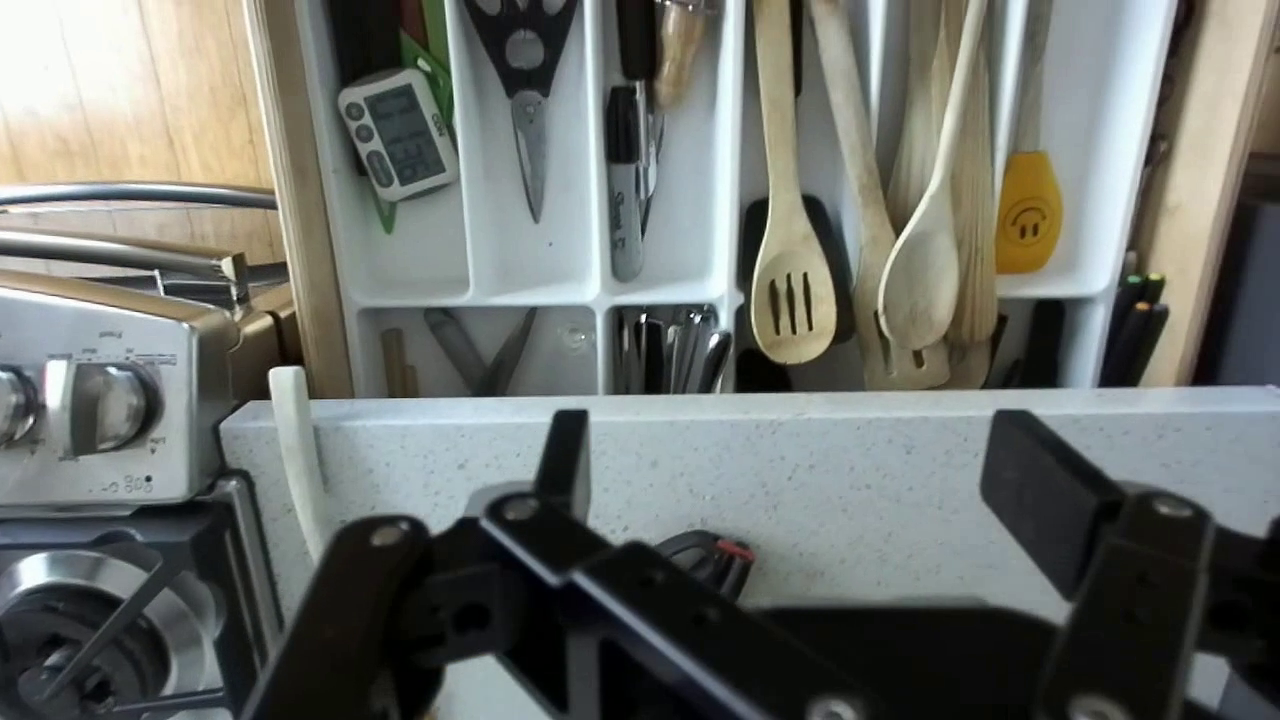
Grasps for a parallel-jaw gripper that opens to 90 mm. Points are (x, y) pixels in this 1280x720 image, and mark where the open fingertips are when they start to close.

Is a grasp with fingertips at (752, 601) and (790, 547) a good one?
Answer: No

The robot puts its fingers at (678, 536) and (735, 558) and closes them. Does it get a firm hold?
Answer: No

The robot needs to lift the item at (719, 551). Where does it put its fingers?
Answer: [[693, 578], [720, 516]]

